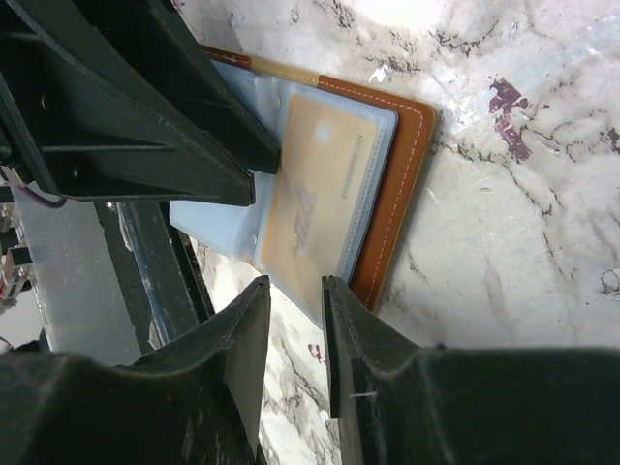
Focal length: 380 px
Point x=59, y=150 vs point x=242, y=55, which is nearer the lens? point x=59, y=150
how much further is point x=143, y=311 than point x=455, y=221 from the cam
(Unit: cm) Digits only. 20.7
quick q: point x=237, y=364 under 4 centimetres from the cam? Reply YES or NO. NO
Could you figure out which of point x=302, y=419 and point x=322, y=297 is farther away? point x=302, y=419
